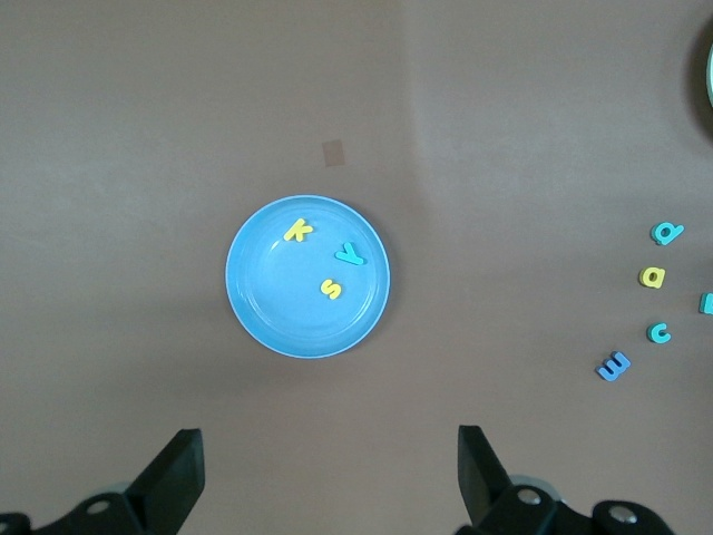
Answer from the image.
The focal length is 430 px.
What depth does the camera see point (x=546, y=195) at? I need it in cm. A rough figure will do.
52 centimeters.

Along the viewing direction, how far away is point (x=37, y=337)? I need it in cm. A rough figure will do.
56 centimeters.

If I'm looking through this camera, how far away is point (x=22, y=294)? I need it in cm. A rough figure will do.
56 centimeters.

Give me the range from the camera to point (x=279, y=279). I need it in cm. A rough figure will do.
54 centimeters.

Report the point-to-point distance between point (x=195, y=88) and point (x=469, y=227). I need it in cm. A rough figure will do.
37 centimeters.

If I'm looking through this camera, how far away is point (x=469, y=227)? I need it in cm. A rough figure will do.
53 centimeters.

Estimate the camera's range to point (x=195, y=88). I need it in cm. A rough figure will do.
52 centimeters.

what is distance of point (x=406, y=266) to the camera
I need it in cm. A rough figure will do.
54 centimeters.

